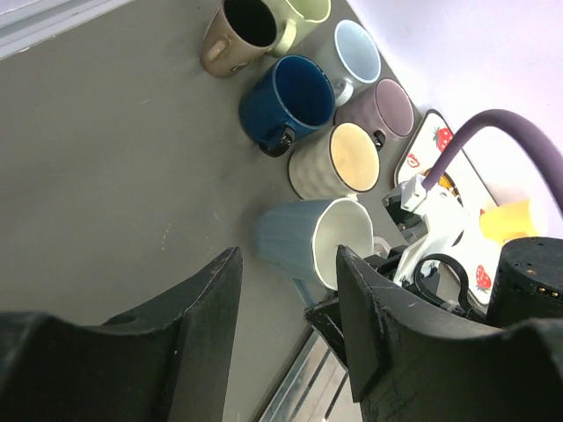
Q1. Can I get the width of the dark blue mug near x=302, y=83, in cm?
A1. 8.0 cm

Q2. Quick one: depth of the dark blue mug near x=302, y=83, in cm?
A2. 42.3 cm

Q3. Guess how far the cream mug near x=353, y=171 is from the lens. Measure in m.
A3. 0.458 m

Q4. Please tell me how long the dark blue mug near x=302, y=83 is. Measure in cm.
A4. 11.5 cm

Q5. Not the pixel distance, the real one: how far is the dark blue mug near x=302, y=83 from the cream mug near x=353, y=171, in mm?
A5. 130 mm

